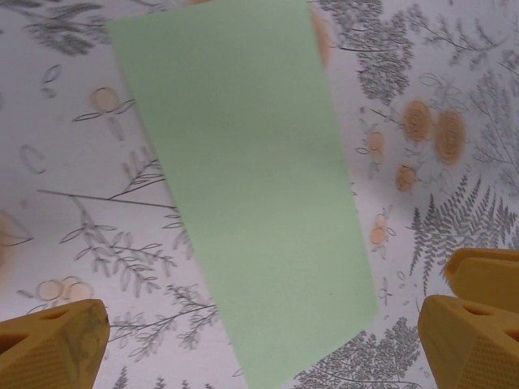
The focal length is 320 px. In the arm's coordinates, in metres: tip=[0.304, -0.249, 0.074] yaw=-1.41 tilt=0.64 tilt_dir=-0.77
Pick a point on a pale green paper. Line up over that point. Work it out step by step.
Pale green paper: pixel (228, 81)
Spot straight below the gripper: (192, 261)
Gap right in the picture ≈ 0.019 m
Gap up in the picture ≈ 0.083 m
Picture right, in the arm's axes = (cos(yaw), sin(yaw)) = (cos(-1.41), sin(-1.41)) = (0.160, -0.987)
Picture up, in the arm's axes = (-sin(yaw), cos(yaw)) = (0.987, 0.160)
Move = gap right × picture right + gap up × picture up = 0.019 × (0.160, -0.987) + 0.083 × (0.987, 0.160) = (0.085, -0.005) m
Goal = tip + move = (0.304, -0.249) + (0.085, -0.005) = (0.389, -0.254) m
Length of the move = √(0.085² + (-0.005)²) = 0.085 m
Lined up to begin with (within 0.02 m)? 0.085 ≥ 0.02, so no
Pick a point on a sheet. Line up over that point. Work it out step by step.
Sheet: pixel (443, 54)
Spot straight below the gripper: (192, 261)
Gap right in the picture ≈ 0.185 m
Gap up in the picture ≈ 0.121 m
Picture right, in the arm's axes = (cos(yaw), sin(yaw)) = (cos(-1.41), sin(-1.41)) = (0.160, -0.987)
Picture up, in the arm's axes = (-sin(yaw), cos(yaw)) = (0.987, 0.160)
Move = gap right × picture right + gap up × picture up = 0.185 × (0.160, -0.987) + 0.121 × (0.987, 0.160) = (0.149, -0.163) m
Goal = tip + move = (0.304, -0.249) + (0.149, -0.163) = (0.453, -0.412) m
Length of the move = √(0.149² + (-0.163)²) = 0.221 m
Lined up to begin with (within 0.02 m)? 0.221 ≥ 0.02, so no
